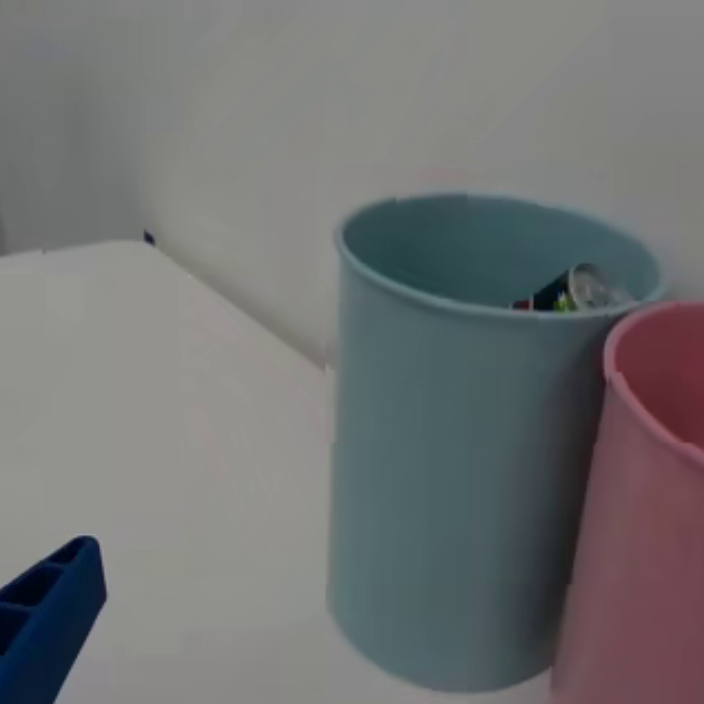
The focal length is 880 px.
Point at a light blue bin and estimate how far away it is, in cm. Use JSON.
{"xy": [463, 457], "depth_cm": 39.5}
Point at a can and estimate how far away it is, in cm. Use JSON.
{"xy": [576, 288], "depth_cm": 40.9}
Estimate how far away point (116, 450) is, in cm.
60.4
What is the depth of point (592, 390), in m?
0.386
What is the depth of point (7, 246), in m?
1.453
